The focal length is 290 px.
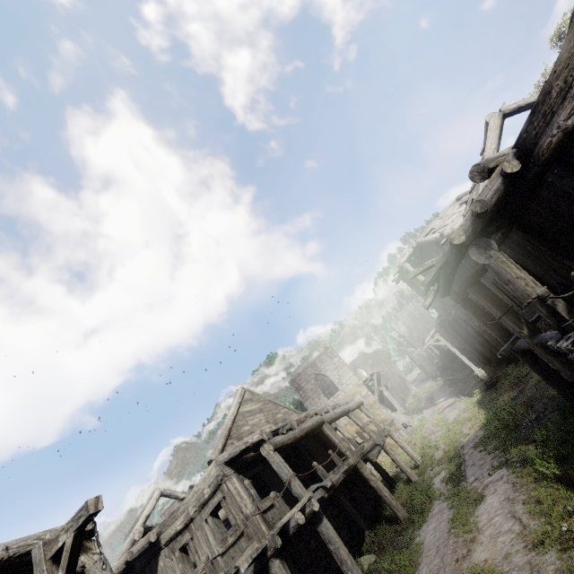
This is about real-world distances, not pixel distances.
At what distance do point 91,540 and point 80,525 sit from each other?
13.7 ft

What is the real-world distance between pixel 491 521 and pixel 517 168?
769 cm

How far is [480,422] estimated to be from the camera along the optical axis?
13914 millimetres

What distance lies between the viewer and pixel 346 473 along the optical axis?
11.2 m

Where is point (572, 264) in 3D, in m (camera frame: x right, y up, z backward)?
(7.16, 0.57, -7.20)

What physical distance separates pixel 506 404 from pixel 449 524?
8342mm

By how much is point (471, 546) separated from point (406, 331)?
53.9 meters

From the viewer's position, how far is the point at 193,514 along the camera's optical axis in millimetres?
11180

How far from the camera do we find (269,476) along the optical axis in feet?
39.7

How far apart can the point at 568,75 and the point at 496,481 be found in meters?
9.28

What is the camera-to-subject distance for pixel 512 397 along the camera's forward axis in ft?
45.5

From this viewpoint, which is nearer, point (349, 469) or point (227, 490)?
point (227, 490)

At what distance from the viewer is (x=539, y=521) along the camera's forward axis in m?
5.32

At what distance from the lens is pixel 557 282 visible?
8.60 metres

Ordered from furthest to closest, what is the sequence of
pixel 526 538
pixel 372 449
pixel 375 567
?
pixel 372 449
pixel 375 567
pixel 526 538

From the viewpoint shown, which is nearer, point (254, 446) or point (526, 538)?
point (526, 538)

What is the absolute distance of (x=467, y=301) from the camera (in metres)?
9.84

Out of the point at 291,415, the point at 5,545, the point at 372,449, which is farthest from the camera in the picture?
the point at 291,415

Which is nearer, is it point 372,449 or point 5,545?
point 5,545

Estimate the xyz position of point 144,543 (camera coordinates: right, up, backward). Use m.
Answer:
(-5.67, -10.22, -11.45)

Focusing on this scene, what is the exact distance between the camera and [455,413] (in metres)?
20.4

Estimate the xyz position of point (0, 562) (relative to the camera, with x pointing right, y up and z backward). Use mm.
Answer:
(-5449, -5244, -5457)

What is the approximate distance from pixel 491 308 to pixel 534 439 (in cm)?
456
